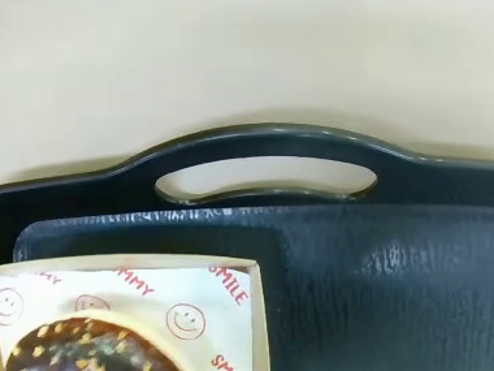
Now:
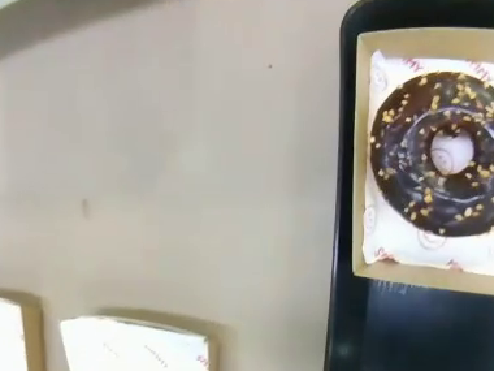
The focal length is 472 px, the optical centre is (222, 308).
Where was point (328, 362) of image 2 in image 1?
out of view
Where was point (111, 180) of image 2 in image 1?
out of view
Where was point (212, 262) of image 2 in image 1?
out of view
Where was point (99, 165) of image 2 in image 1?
out of view
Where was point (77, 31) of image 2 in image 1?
out of view
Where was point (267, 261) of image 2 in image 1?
out of view
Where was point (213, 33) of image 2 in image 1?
out of view
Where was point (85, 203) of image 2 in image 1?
out of view
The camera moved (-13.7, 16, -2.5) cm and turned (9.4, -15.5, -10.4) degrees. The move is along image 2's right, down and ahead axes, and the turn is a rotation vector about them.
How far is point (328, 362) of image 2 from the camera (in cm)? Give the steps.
Same point in image 1: out of view, so can't triangulate
Depth: about 28.1 cm
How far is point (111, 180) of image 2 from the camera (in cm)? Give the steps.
Same point in image 1: out of view, so can't triangulate
Depth: about 37.2 cm
